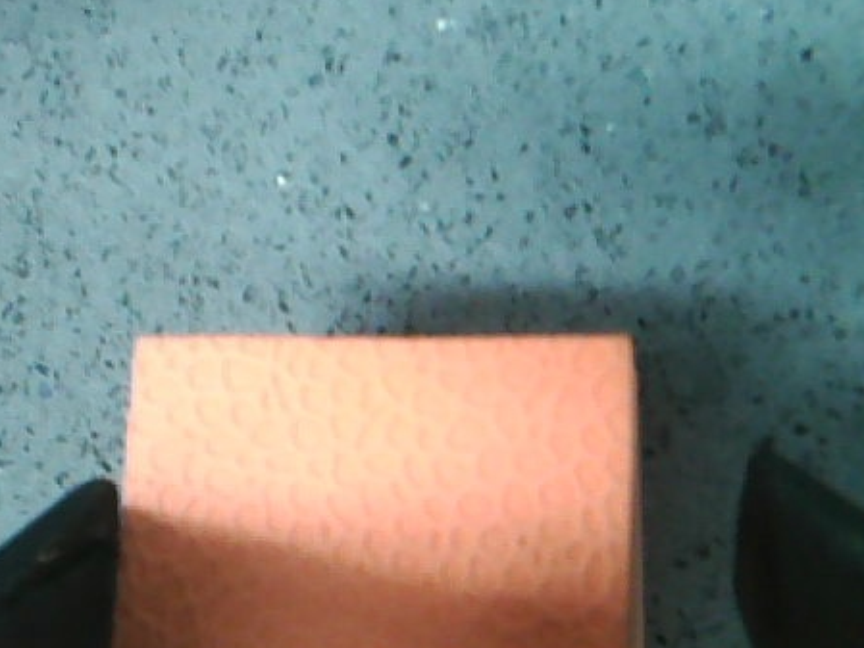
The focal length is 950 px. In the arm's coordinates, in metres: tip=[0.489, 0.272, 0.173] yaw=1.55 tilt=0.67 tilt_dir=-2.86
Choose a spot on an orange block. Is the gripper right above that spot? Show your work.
Orange block: at (383, 545)
Spot straight below the gripper: (437, 537)
Gap right in the image ≈ -0.002 m
Gap up in the image ≈ -0.001 m
Image right, in the arm's axes = (cos(yaw), sin(yaw)) = (cos(1.55), sin(1.55)) = (0.021, 1.000)
Image up, in the arm's axes = (-sin(yaw), cos(yaw)) = (-1.000, 0.021)
Move = gap right · image right + gap up · image up = -0.002 · (0.021, 1.000) + (-0.001) · (-1.000, 0.021) = (0.001, -0.002) m
New position = tip + move = (0.489, 0.272) + (0.001, -0.002) = (0.490, 0.270) m
Length of the move = √(0.001² + (-0.002)²) = 0.002 m
Lined up (within 0.02 m)? 0.002 < 0.02, so yes
